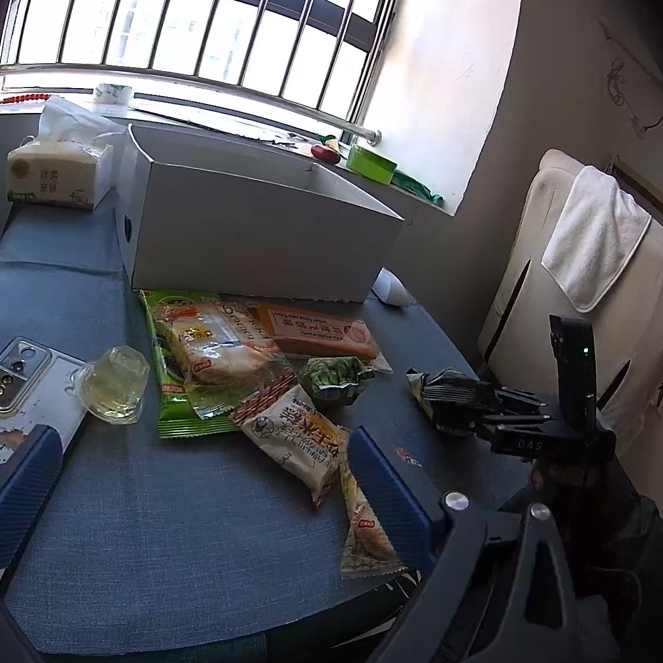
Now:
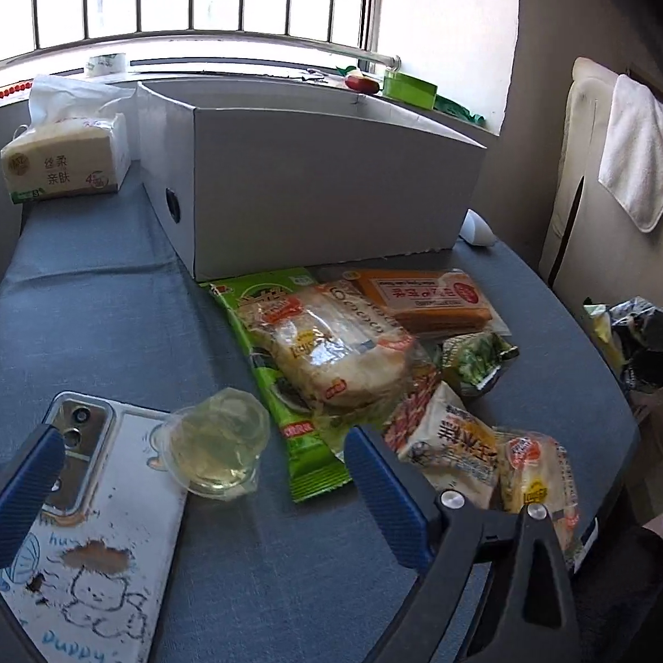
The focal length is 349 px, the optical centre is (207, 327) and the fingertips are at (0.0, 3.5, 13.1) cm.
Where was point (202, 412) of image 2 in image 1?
[104, 358]
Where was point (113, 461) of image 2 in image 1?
[43, 384]
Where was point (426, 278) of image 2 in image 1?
[319, 318]
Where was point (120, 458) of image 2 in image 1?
[47, 384]
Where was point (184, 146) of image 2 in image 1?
[141, 186]
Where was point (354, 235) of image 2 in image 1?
[264, 276]
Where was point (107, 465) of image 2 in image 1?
[38, 386]
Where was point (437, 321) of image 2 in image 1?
[319, 349]
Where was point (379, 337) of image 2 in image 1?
[247, 341]
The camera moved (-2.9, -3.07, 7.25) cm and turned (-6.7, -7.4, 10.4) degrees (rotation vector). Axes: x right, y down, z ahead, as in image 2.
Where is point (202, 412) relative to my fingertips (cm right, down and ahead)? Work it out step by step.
Same point in image 1: (104, 358)
Lens distortion: small
With the camera's turn undone = (104, 358) rotated by (6.7, 7.4, -10.4) degrees = (155, 330)
Shift in y = 330 - 412 = -82 px
Pixels from centre = 330 - 327 = 3 px
Depth = (focal length * move down - pixels from centre * move ahead) / shift = (349 * (-3.07) - 3 * 7.25) / (-82) = (-1071.43 - 21.75) / (-82) = -1093.18 / (-82) = 13.3 cm
Right of the camera = (x - centre x) * depth / focal length = (202 - 207) * 13.3 / 349 = -0.2 cm
Down from the camera = (y - centre y) * depth / focal length = (412 - 327) * 13.3 / 349 = 3.2 cm
From the fingertips = (right, down, depth) - fingertips = (-0.2, 3.2, 13.3) - (0.0, 3.5, 13.1) = (-0.2, -0.3, 0.2) cm
Is that point where the fingertips would close? yes
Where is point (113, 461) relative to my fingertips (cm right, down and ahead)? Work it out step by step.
Same point in image 1: (43, 384)
Lens distortion: large, but it has little effect on this depth
With the camera's turn undone = (43, 384) rotated by (6.7, 7.4, -10.4) degrees = (105, 364)
Shift in y = 364 - 461 = -97 px
Pixels from centre = 364 - 327 = 37 px
Depth = (focal length * move down - pixels from centre * move ahead) / shift = (349 * (-3.07) - 37 * 7.25) / (-97) = (-1071.43 - 268.25) / (-97) = -1339.68 / (-97) = 13.8 cm
Right of the camera: about -4.0 cm
Down from the camera: about 5.8 cm
From the fingertips = (right, down, depth) - fingertips = (-4.0, 5.8, 13.8) - (0.0, 3.5, 13.1) = (-4.0, 2.3, 0.7) cm
Is that point where the fingertips would close? no
